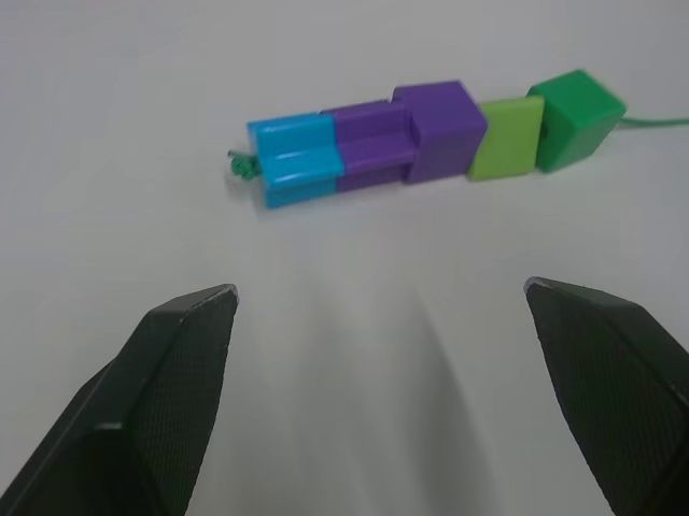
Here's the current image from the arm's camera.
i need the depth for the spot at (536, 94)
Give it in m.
Around 0.189 m

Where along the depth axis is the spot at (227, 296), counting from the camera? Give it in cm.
Around 9.5 cm

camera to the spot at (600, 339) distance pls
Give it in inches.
Around 2.8 in

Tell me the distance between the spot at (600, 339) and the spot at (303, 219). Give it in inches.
Around 4.9 in

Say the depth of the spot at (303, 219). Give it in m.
Around 0.176 m

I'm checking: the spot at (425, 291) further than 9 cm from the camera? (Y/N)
Y

